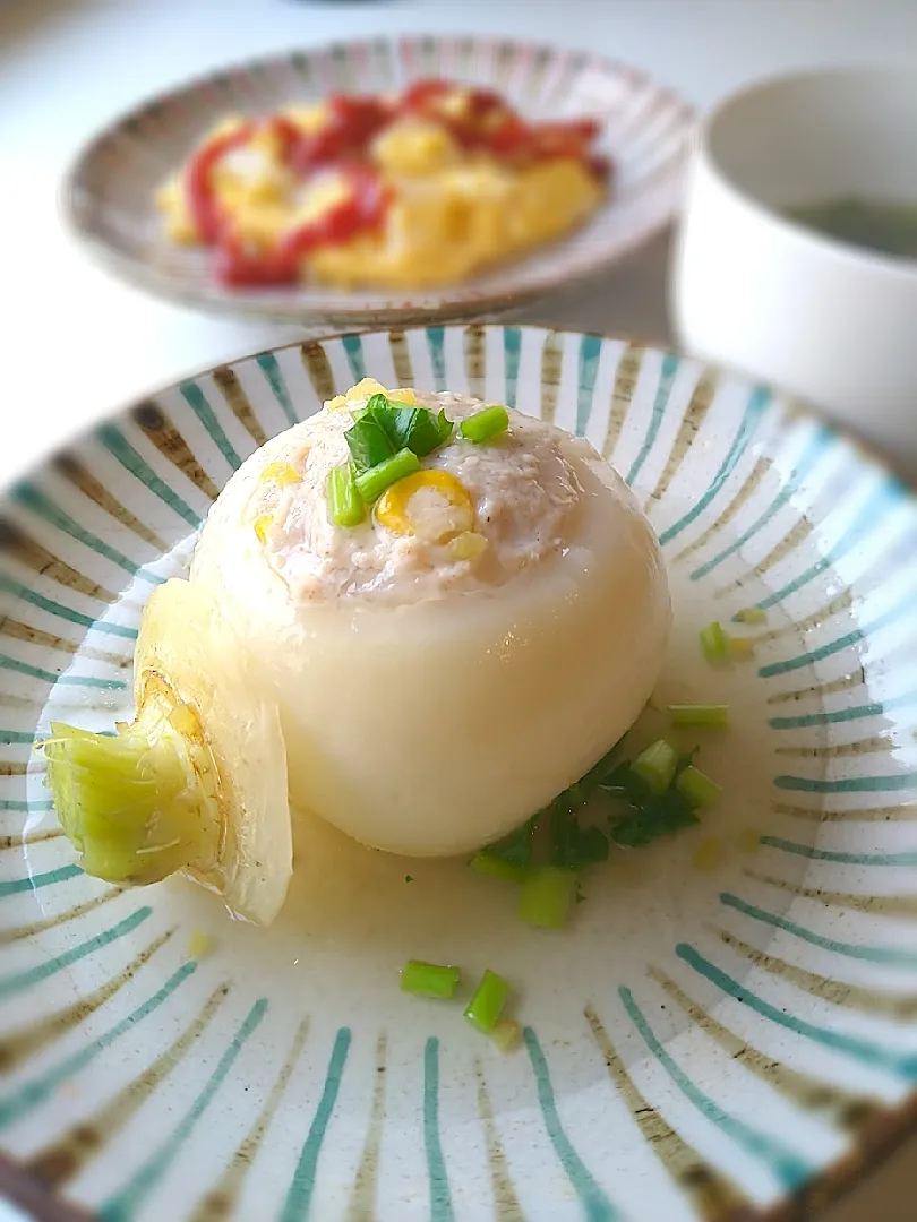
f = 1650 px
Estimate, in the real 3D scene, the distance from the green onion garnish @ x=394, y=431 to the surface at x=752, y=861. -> 7.8 cm
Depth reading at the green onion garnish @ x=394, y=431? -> 22.4 cm
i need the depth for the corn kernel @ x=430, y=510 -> 21.9 cm
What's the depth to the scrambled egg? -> 37.3 cm
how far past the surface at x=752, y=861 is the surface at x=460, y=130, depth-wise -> 17.9 cm
